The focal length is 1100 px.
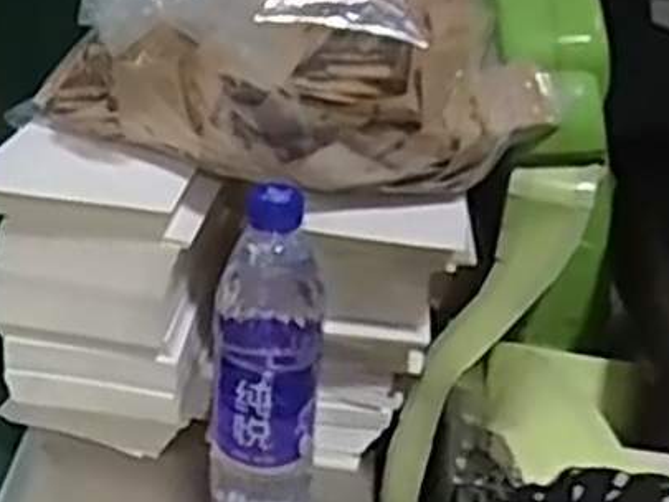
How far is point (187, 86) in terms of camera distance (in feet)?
2.015

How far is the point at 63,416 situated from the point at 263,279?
200 millimetres

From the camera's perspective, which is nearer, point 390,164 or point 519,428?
point 519,428

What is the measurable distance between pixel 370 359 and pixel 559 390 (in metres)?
0.160

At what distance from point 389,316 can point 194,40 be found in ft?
0.722

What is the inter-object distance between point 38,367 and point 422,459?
0.246 m

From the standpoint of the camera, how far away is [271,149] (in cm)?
60.7

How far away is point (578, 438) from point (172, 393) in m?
0.262

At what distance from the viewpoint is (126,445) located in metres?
0.744

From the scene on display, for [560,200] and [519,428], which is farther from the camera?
[560,200]

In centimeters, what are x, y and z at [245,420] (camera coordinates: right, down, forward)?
(-5.2, 9.7, 64.0)

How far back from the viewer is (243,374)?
0.640 meters

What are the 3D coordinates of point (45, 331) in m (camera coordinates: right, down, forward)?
(-0.180, 0.050, 0.680)

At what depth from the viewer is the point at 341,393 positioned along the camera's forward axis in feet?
2.419

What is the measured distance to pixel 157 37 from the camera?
61.8 centimetres

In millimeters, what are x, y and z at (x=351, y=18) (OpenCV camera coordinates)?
(9, -128, 606)

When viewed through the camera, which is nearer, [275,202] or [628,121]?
[275,202]

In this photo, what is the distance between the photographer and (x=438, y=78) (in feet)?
2.074

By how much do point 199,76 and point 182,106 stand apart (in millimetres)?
24

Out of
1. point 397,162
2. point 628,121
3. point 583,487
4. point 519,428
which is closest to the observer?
point 583,487

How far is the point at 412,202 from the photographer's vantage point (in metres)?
0.651

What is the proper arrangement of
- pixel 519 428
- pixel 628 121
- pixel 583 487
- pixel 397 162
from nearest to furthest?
pixel 583 487 < pixel 519 428 < pixel 397 162 < pixel 628 121

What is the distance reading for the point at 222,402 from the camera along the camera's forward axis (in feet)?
2.138
